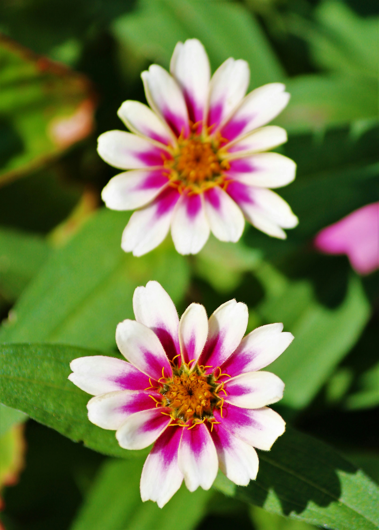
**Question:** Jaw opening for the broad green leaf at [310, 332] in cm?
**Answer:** approx. 2.7 centimeters

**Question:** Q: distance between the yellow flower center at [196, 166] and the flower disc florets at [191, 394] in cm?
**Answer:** approx. 6.2 centimeters

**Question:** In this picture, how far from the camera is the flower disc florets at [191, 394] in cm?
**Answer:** approx. 18.9 centimeters

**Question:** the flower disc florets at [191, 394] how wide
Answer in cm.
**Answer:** approx. 1.4 centimeters

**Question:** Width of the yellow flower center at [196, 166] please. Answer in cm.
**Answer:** approx. 1.5 centimeters

